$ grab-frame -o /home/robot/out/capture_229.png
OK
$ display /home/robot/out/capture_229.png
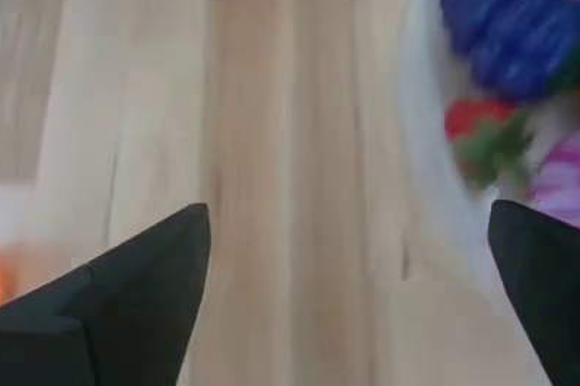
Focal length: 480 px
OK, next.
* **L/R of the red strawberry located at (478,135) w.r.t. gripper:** right
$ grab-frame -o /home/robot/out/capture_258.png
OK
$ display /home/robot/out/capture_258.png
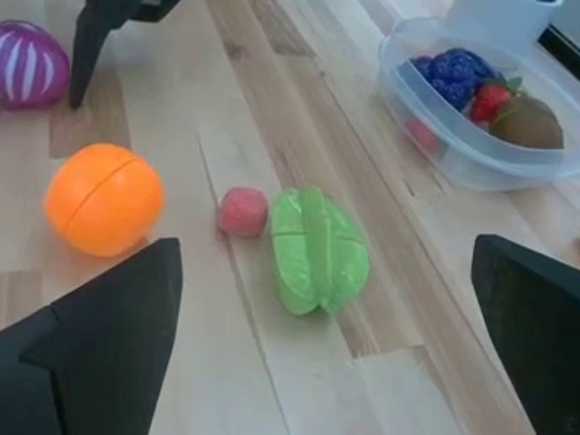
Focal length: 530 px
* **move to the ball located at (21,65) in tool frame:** 15 cm left, 1 cm up, 19 cm forward
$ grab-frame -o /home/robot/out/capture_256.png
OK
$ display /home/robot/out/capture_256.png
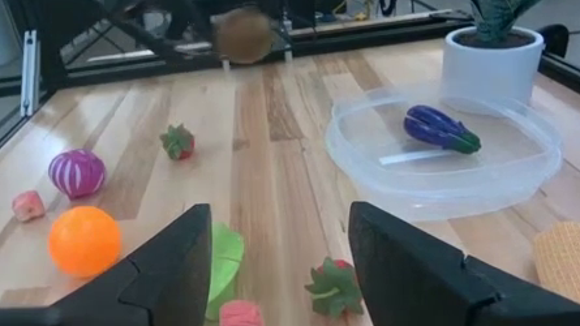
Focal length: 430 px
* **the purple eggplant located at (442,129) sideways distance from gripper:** 18 cm right
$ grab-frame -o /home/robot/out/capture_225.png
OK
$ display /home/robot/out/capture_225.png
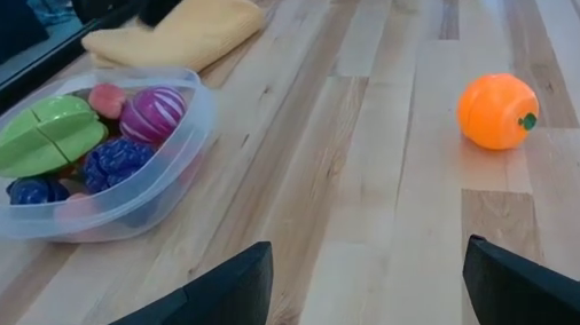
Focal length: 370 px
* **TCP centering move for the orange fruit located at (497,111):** 11 cm right, 2 cm up
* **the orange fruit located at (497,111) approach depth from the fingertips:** 17 cm
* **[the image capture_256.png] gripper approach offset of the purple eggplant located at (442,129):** 28 cm
